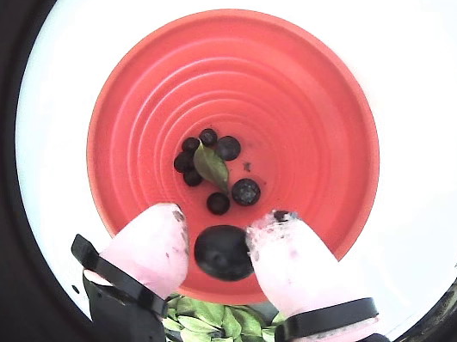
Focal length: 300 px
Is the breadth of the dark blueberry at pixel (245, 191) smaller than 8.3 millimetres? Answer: nope
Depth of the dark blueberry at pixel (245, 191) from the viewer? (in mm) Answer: 194 millimetres
